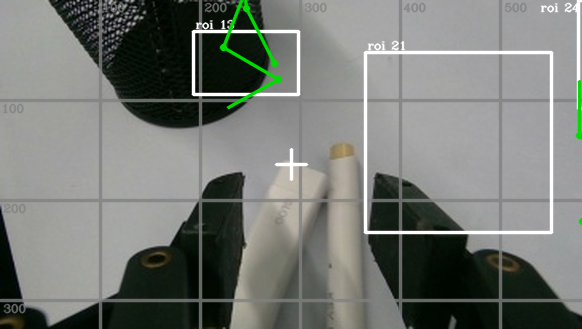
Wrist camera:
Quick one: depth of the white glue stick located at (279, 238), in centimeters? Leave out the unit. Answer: 12.0
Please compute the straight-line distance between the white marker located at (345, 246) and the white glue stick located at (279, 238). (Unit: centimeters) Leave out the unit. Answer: 2.6
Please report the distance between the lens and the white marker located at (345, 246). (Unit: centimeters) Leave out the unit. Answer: 12.8
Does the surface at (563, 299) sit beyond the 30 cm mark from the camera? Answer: no
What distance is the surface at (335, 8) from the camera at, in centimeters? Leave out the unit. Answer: 20.0
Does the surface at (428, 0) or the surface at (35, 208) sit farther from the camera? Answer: surface at (428, 0)
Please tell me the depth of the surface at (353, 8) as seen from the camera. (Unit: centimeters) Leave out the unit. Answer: 19.9
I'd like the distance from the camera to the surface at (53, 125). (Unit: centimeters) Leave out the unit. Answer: 16.8
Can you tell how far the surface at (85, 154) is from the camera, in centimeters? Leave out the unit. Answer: 16.0
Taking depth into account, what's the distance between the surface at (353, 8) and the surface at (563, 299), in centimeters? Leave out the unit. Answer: 16.7
